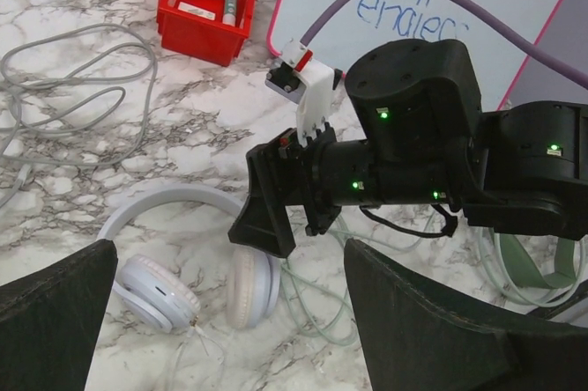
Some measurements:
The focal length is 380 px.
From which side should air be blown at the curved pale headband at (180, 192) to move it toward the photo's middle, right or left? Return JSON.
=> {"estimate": "left"}
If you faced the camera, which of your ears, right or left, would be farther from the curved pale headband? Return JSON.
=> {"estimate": "left"}
